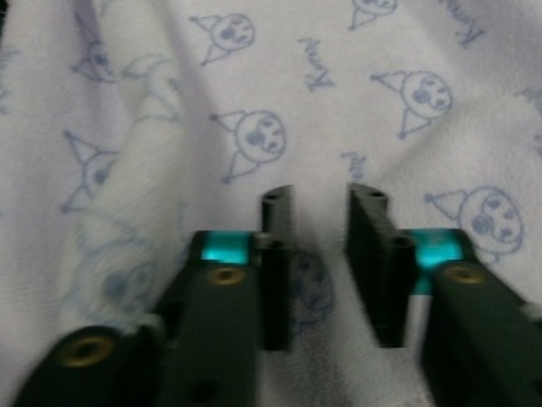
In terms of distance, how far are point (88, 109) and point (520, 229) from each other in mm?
179

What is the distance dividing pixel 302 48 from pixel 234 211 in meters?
0.084

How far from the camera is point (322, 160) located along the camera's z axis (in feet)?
0.498

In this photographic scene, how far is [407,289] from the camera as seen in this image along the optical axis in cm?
7.8

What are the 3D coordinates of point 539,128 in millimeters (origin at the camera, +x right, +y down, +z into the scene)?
(102, -29, 135)

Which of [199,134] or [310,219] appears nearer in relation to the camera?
[310,219]

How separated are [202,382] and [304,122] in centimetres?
12.9

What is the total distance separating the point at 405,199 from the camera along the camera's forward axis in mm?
129

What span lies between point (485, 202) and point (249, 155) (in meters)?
0.092

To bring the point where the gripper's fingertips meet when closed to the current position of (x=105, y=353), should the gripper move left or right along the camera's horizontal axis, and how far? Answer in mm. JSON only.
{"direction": "left", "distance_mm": 37}

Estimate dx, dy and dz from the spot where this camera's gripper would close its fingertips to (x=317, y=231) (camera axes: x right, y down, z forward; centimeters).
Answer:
(0.5, 0.4, 2.3)

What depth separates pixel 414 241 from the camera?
0.077 m

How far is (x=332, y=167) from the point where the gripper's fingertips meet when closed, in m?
0.044

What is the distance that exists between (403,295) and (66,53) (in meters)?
0.176

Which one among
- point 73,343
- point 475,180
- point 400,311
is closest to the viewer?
point 73,343

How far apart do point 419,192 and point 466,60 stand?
0.248 feet

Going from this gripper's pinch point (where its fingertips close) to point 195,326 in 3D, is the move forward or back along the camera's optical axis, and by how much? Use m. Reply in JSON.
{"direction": "back", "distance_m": 0.054}

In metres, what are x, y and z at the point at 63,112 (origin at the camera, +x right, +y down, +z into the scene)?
(-0.091, -0.040, 0.164)

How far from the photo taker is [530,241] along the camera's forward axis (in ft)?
0.375

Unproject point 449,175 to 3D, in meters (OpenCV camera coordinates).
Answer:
(0.064, -0.010, 0.129)

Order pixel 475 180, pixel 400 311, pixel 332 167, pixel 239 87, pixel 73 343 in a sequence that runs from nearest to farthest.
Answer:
pixel 73 343
pixel 400 311
pixel 475 180
pixel 332 167
pixel 239 87

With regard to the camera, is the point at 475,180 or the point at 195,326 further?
the point at 475,180

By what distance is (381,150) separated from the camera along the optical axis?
148 mm

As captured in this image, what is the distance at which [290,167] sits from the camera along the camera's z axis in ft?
0.501

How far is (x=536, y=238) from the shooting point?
11.5cm

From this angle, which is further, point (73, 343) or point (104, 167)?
point (104, 167)

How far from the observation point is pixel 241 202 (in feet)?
0.497
